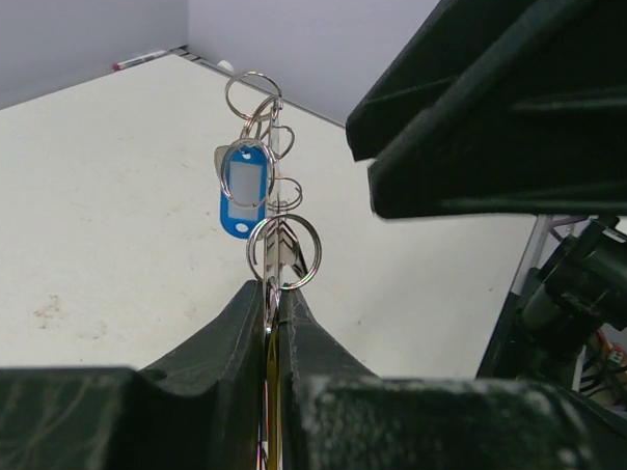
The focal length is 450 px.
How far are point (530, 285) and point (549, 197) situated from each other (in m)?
0.463

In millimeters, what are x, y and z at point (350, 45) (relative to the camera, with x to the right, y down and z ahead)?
(59, -310, 739)

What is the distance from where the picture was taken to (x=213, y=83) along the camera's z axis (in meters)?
0.782

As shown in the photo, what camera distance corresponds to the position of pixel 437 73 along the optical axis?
14.1 cm

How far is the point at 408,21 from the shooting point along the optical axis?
67.5 centimetres

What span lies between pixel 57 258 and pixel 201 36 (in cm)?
61.6

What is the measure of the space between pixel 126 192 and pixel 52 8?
0.352m

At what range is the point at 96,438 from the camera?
30 mm

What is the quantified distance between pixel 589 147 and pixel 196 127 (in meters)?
0.632

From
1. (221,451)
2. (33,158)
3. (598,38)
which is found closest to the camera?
(221,451)

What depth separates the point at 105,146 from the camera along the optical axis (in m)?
0.589

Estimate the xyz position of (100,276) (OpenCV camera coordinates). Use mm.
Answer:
(-211, 41, 431)

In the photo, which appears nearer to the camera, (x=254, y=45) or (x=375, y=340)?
(x=375, y=340)

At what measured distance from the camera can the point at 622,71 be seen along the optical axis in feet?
0.285

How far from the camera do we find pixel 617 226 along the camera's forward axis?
1.250 feet

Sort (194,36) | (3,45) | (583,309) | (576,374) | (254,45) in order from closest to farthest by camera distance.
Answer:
(583,309), (576,374), (3,45), (254,45), (194,36)

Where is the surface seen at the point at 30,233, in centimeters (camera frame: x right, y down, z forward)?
(-29.7, -0.1, 45.3)

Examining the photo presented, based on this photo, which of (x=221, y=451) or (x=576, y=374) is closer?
(x=221, y=451)

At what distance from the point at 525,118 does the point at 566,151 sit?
12 mm

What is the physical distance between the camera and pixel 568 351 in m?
0.444

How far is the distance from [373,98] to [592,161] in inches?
2.75

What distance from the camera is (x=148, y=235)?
0.485 m

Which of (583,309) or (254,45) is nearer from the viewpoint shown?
(583,309)
